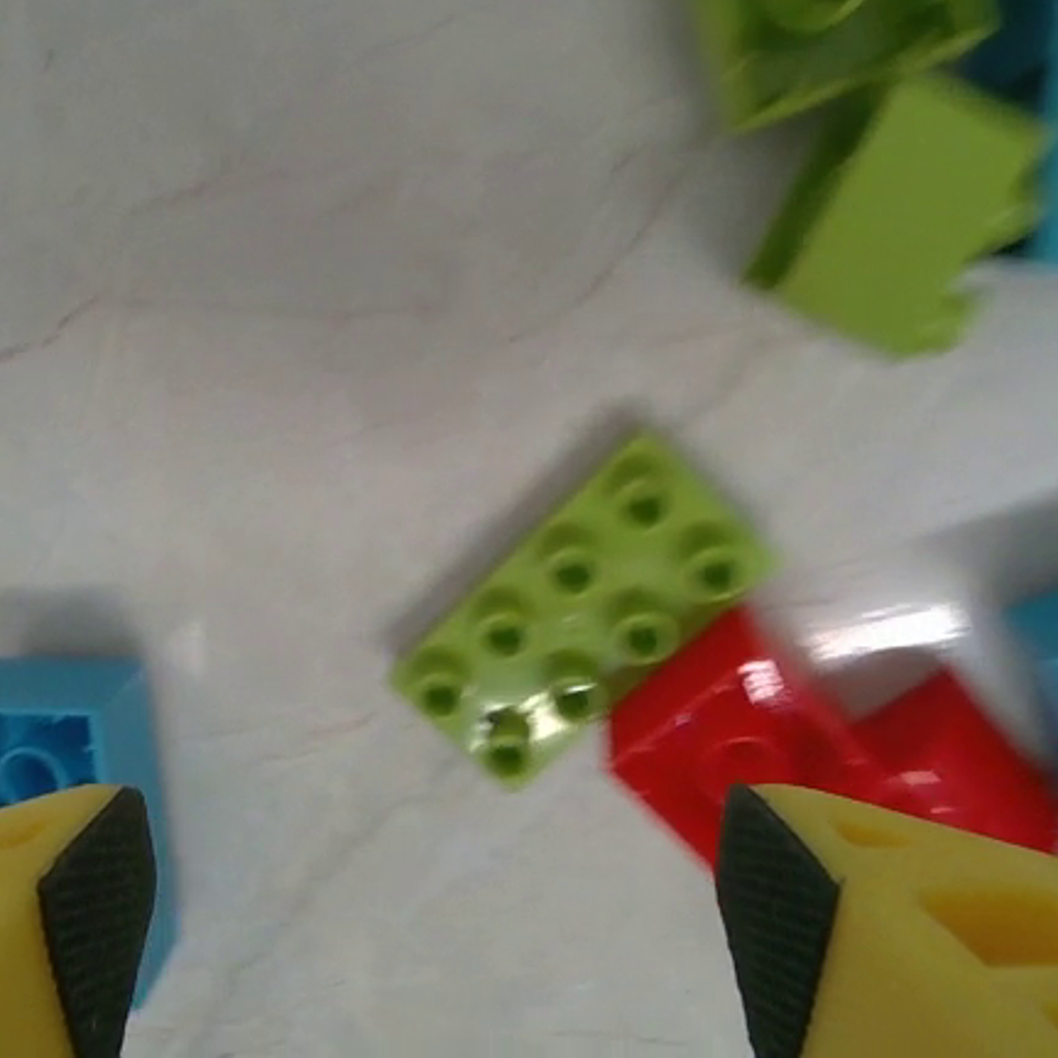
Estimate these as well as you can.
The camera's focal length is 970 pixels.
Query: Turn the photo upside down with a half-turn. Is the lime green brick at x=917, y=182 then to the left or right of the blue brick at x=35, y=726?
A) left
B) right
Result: A
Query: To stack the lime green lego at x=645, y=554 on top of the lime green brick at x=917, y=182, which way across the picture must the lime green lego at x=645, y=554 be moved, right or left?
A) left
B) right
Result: B
